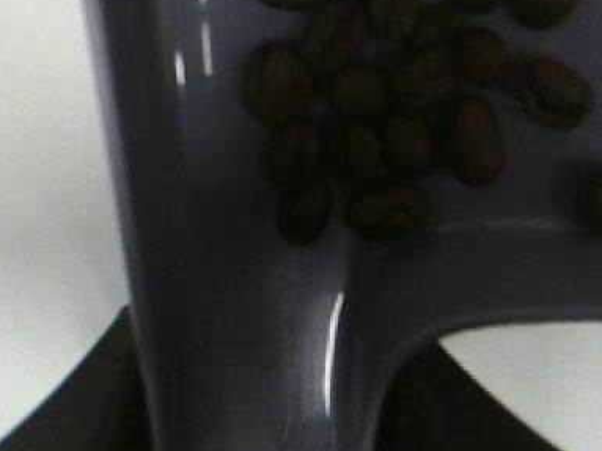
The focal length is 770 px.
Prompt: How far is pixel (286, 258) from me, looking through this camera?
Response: 0.127 m

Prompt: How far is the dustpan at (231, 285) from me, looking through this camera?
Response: 0.127 m

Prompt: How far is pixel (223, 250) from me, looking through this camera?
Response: 0.125 m

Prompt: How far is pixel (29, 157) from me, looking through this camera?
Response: 0.119 m

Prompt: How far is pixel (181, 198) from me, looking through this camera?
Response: 0.122 m

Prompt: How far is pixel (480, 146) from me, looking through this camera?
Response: 0.116 m

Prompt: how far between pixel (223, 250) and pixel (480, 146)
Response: 0.043 m

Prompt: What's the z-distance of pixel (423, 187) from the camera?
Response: 0.121 m

